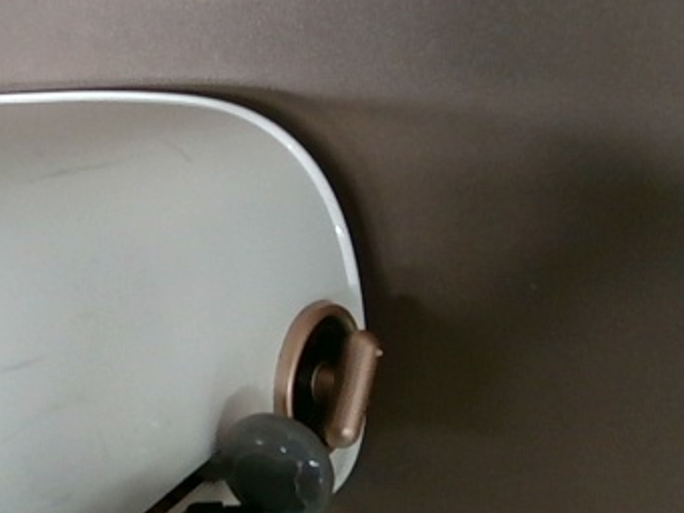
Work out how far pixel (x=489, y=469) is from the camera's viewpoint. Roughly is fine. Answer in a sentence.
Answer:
The camera sees pixel (x=489, y=469) at a depth of 23 cm.
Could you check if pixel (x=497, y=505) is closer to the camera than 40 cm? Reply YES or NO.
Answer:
YES
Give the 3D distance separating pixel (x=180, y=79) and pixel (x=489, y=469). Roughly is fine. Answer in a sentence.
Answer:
Measured in 3D, the distance from pixel (x=180, y=79) to pixel (x=489, y=469) is 15 cm.
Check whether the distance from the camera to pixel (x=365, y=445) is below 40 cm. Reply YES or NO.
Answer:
YES
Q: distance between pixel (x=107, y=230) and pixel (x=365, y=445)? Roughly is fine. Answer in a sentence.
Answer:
Taking depth into account, pixel (x=107, y=230) and pixel (x=365, y=445) are 13 cm apart.
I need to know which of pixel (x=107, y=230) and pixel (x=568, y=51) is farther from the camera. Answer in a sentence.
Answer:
When pixel (x=107, y=230) and pixel (x=568, y=51) are compared by camera distance, the farther is pixel (x=568, y=51).
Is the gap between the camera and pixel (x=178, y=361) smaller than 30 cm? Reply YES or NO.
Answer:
YES
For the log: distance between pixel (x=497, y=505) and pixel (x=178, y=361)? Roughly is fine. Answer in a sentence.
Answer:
The 3D distance between pixel (x=497, y=505) and pixel (x=178, y=361) comes to 13 cm.
